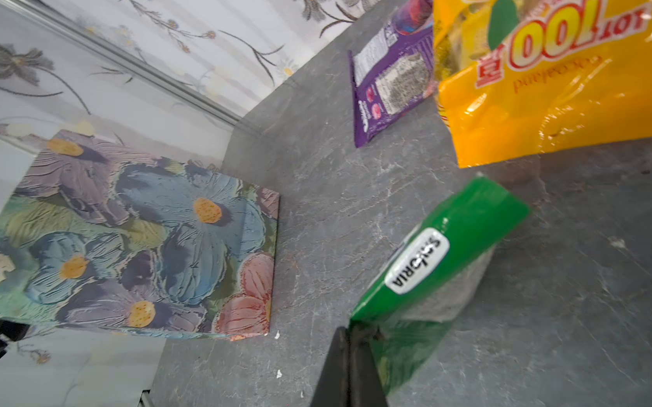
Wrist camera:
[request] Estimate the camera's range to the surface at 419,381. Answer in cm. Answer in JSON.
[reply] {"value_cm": 20.1}
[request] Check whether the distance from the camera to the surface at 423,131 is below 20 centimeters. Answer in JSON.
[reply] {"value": false}
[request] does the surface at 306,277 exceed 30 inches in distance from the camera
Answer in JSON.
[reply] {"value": false}
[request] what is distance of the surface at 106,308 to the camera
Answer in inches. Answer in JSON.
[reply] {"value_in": 10.9}
